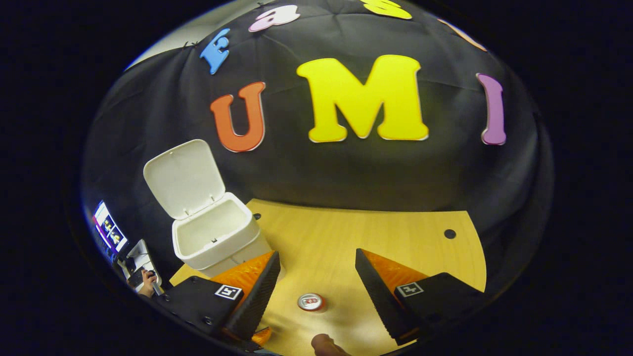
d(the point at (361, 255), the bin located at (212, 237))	44 cm
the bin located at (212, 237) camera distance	37 cm
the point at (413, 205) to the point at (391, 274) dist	53 cm
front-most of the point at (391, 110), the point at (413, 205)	the point at (391, 110)
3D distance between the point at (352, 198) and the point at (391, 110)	38 cm
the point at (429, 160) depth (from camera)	40 cm
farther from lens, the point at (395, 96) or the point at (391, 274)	the point at (395, 96)
